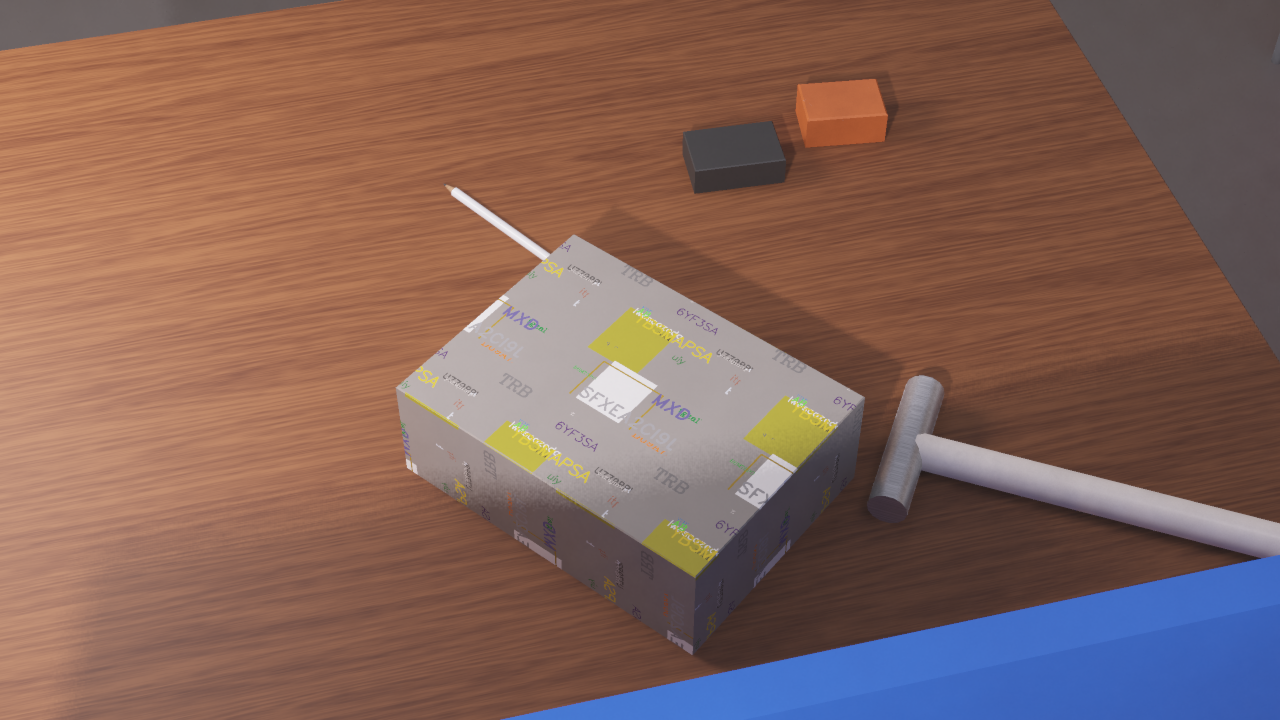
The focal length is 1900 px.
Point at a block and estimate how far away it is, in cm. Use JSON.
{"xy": [841, 113], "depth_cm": 147.6}
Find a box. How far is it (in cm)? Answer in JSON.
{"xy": [631, 438], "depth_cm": 118.7}
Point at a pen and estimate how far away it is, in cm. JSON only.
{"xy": [498, 222], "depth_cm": 142.7}
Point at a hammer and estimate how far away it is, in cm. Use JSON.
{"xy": [1043, 483], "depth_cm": 124.1}
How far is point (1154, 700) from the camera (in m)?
0.72
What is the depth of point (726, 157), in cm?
145.0
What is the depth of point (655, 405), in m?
1.21
